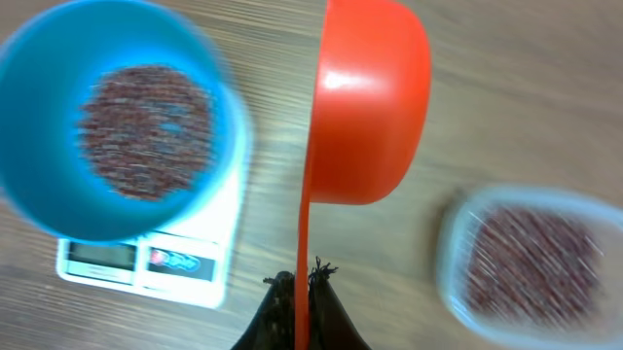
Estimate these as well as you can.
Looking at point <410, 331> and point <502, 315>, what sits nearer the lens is point <502, 315>.
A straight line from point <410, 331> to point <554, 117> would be 26.0 centimeters long.
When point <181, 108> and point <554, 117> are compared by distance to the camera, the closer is point <181, 108>.
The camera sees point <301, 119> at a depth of 31.4 centimeters.
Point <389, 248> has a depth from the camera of 31.0 centimeters.
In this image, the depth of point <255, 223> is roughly 30.9 centimeters.
